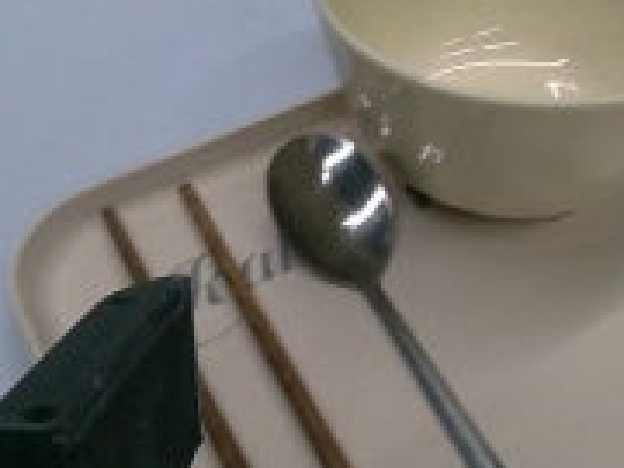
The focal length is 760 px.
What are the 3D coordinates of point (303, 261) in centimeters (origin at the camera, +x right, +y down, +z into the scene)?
(-0.2, 0.9, 22.8)

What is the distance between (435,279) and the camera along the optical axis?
22.0cm

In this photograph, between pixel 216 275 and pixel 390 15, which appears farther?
pixel 390 15

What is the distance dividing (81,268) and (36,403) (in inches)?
6.54

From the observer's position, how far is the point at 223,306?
21.9 cm

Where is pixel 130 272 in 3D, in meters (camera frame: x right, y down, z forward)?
(-0.054, 0.012, 0.230)

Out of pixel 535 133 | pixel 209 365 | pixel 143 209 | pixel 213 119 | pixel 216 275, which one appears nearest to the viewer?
pixel 535 133

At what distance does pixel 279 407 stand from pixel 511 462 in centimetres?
6.0

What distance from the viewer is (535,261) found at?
0.222 m

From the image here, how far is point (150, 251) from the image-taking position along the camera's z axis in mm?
236

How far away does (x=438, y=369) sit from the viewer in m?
0.198

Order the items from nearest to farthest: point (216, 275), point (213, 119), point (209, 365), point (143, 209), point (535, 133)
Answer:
point (535, 133) < point (209, 365) < point (216, 275) < point (143, 209) < point (213, 119)

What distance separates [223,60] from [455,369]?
0.170 m

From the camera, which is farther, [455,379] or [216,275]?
[216,275]

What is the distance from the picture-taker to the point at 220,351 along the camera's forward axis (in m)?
0.208

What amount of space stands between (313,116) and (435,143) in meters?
0.081

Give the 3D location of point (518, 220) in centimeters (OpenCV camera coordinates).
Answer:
(6.6, -0.4, 23.5)

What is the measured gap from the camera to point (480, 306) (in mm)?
212

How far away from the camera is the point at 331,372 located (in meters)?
0.200

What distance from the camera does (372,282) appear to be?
8.66 inches

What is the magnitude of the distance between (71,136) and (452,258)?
0.483ft

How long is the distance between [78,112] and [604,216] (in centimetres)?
19.3

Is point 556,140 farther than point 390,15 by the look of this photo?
No
